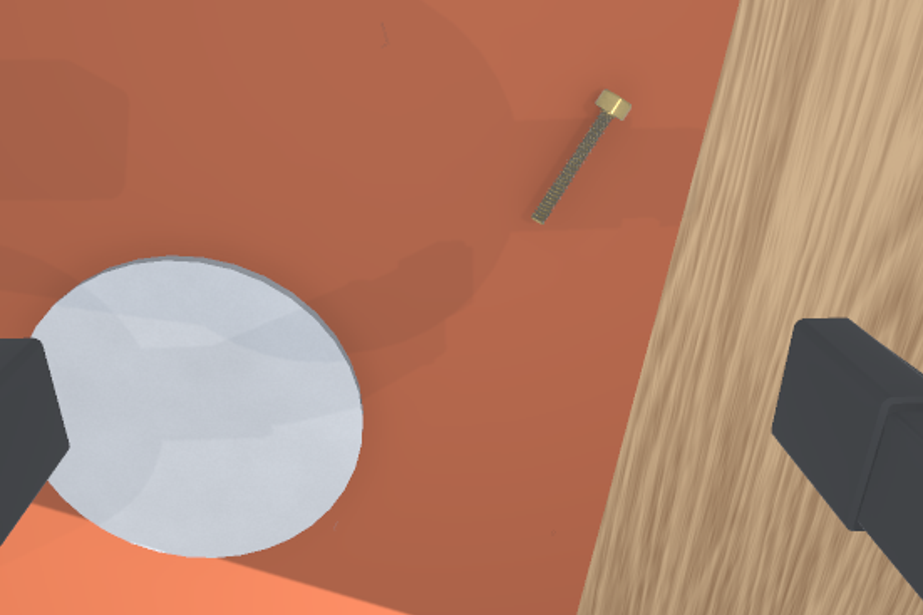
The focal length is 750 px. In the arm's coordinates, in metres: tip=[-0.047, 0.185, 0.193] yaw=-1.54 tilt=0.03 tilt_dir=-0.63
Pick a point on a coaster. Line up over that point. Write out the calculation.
Coaster: at (200, 406)
Where the gripper would land: (403, 208)
Gap right in the image ≈ -0.057 m
Gap up in the image ≈ -0.052 m
Image right, in the arm's axes = (cos(yaw), sin(yaw)) = (cos(-1.54), sin(-1.54)) = (0.031, -1.000)
Image up, in the arm's axes = (-sin(yaw), cos(yaw)) = (1.000, 0.031)
Move = gap right × image right + gap up × image up = -0.057 × (0.031, -1.000) + (-0.052) × (1.000, 0.031) = (-0.054, 0.055) m
Goal = tip + move = (-0.047, 0.185) + (-0.054, 0.055) = (-0.101, 0.240) m
Length of the move = √((-0.054)² + 0.055²) = 0.077 m
Already lined up (within 0.02 m)? 0.077 ≥ 0.02, so no
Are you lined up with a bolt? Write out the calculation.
Bolt: at (608, 111)
Where the gripper would land: (403, 208)
Gap right in the image ≈ 0.048 m
Gap up in the image ≈ 0.023 m
Image right, in the arm's axes = (cos(yaw), sin(yaw)) = (cos(-1.54), sin(-1.54)) = (0.031, -1.000)
Image up, in the arm's axes = (-sin(yaw), cos(yaw)) = (1.000, 0.031)
Move = gap right × image right + gap up × image up = 0.048 × (0.031, -1.000) + 0.023 × (1.000, 0.031) = (0.024, -0.047) m
Goal = tip + move = (-0.047, 0.185) + (0.024, -0.047) = (-0.023, 0.138) m
Length of the move = √(0.024² + (-0.047)²) = 0.053 m
Lined up (within 0.02 m)? 0.053 ≥ 0.02, so no
